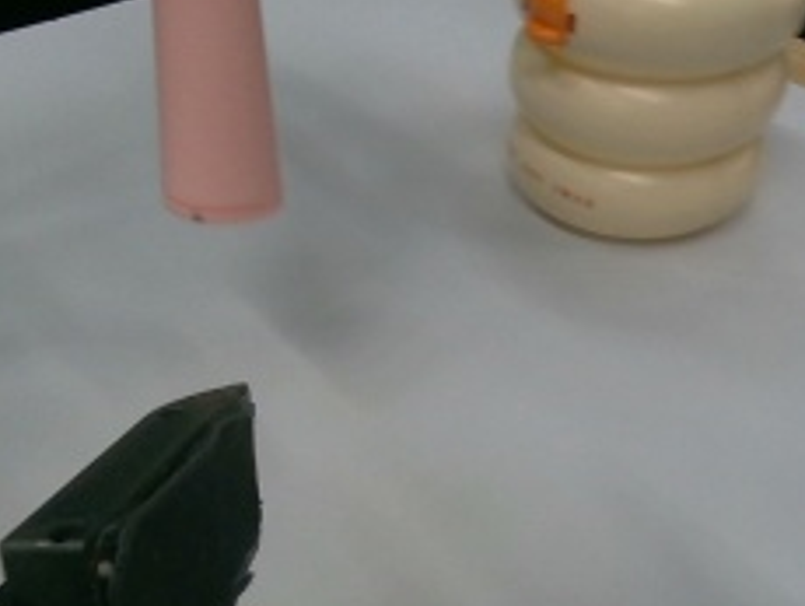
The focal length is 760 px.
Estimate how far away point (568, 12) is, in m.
0.24
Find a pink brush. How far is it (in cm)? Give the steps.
Pixel: (222, 166)
Edges: (158, 99), (266, 92)
Size in pixels = sqrt((266 - 158)^2 + (99 - 92)^2) = 108 px
Physical size ≈ 2.6 cm
Distance from the camera = focal length * physical size / size in pixels = 760 * 2.6 / 108 = 18.3 cm
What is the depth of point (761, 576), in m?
0.20
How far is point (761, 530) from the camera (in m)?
0.21
